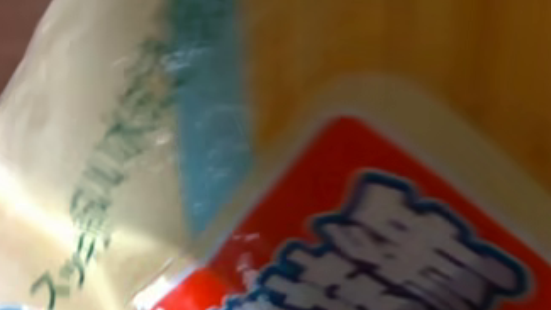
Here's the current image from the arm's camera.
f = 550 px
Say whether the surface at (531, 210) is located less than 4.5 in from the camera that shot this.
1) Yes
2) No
1) Yes

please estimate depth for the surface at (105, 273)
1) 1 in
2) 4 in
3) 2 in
2) 4 in

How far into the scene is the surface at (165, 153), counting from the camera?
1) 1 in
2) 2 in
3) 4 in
3) 4 in

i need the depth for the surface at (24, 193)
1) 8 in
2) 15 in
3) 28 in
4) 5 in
4) 5 in

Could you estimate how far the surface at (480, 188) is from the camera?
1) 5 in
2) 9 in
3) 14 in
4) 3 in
4) 3 in

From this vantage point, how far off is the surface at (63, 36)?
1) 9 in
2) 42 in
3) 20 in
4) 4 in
4) 4 in

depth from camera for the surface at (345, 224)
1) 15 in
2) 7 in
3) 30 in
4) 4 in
4) 4 in

